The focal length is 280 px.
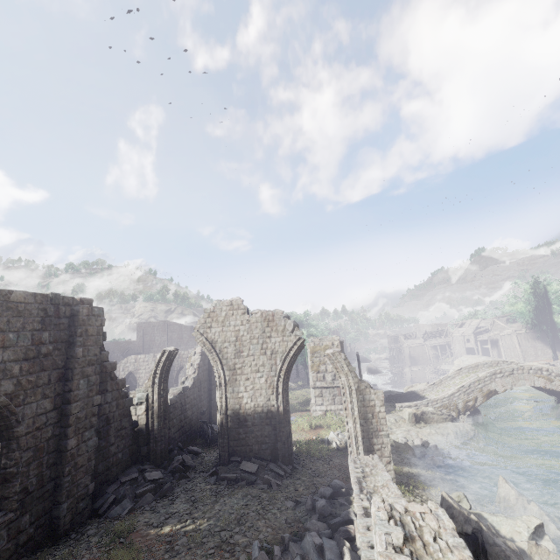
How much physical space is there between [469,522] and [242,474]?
776 cm

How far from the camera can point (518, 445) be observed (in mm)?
19625

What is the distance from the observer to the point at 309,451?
14.5 meters

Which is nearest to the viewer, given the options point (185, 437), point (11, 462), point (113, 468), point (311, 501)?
point (11, 462)

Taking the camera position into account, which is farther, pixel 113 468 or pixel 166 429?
pixel 166 429

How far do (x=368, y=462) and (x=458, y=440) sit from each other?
15.0 meters

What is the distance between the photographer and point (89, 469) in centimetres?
971

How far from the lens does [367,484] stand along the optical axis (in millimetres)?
6750

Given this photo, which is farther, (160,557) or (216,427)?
(216,427)

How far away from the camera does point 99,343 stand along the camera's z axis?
1070 cm

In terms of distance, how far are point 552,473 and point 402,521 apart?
805 inches

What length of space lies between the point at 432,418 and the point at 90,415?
881 inches

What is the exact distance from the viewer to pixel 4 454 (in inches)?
298

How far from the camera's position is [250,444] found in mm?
12656

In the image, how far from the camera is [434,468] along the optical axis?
14953 millimetres

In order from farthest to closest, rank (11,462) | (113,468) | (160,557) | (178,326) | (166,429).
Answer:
(178,326) > (166,429) > (113,468) > (11,462) > (160,557)

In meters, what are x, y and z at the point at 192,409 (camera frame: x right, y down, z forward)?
(-5.95, 8.82, 19.12)

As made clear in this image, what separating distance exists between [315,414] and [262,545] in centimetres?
1549

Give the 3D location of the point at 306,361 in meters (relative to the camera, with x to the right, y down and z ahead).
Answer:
(3.96, 12.13, 41.53)

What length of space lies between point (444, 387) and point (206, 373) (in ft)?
70.7

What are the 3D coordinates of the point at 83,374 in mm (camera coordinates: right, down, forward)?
(-6879, 3294, 9805)

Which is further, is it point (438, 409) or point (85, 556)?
point (438, 409)

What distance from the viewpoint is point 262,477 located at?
446 inches
